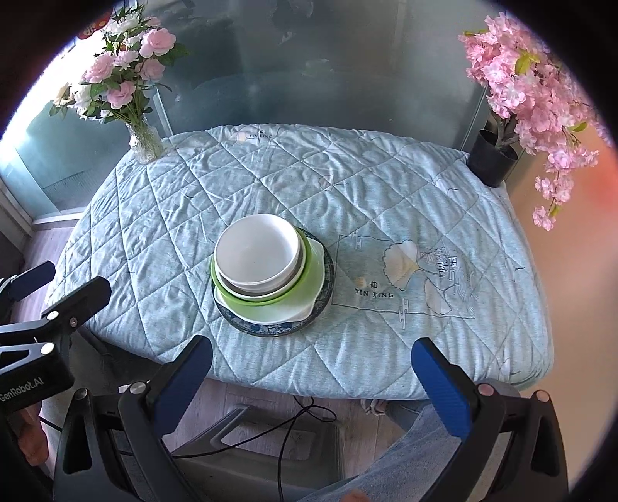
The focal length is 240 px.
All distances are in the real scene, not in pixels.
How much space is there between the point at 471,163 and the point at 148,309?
71.4 cm

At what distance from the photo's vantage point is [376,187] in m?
0.391

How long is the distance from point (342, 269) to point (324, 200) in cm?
12.7

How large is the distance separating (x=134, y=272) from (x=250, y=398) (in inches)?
20.85

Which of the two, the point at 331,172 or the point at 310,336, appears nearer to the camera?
the point at 310,336

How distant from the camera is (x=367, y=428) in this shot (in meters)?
0.625

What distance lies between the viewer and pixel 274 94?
1.825ft

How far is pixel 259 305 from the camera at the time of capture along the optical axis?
23.0 cm

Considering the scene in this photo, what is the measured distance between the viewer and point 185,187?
1.338ft

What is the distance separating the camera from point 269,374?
0.246 m

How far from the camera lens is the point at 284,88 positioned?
54.1 centimetres

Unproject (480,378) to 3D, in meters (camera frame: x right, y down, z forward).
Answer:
(0.225, 0.149, 0.232)

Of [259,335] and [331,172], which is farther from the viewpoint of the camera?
[331,172]

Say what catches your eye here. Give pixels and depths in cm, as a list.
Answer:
- white bowl (257, 252): 24.0 cm

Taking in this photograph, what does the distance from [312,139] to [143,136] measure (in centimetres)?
44.7

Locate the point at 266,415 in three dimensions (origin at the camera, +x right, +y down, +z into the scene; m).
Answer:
(-0.143, 0.457, 0.615)

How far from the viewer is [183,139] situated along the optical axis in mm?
509

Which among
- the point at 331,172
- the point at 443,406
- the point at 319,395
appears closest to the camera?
the point at 443,406
